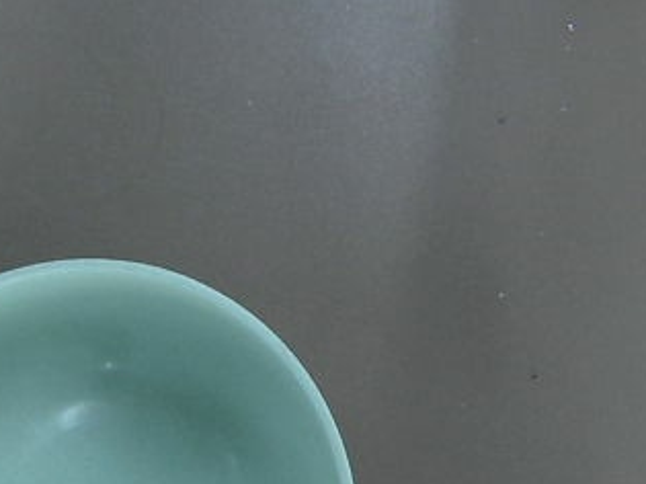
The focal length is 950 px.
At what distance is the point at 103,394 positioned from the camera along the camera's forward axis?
28.1cm

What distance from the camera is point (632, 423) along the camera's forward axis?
309 millimetres

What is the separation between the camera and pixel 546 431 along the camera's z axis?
0.305m

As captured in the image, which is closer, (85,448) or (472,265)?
(85,448)

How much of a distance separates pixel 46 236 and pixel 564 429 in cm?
17.5

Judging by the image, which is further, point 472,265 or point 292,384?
point 472,265

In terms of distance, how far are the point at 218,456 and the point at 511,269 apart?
0.368 feet

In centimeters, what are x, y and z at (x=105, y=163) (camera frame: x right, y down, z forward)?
(-7.1, -2.6, 30.4)

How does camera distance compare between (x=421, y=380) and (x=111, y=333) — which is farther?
(x=421, y=380)

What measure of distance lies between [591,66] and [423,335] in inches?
4.43

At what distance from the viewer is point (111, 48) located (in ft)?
1.025

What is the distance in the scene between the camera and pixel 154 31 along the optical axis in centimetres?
31.6

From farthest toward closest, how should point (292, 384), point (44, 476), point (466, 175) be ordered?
point (466, 175), point (44, 476), point (292, 384)

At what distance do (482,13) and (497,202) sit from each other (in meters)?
0.068

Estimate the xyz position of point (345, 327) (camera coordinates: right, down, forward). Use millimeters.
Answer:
(7, 27, 303)

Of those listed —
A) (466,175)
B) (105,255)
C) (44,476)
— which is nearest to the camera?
(44,476)

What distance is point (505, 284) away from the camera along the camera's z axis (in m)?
0.313

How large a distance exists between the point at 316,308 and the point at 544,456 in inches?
3.31

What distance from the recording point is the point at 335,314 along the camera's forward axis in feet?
0.997

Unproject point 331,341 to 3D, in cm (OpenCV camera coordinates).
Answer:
(0.2, 3.1, 30.2)

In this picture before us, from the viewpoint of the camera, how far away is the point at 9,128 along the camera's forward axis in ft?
0.992

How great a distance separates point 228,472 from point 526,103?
0.517ft

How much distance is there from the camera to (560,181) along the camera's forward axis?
12.70 inches
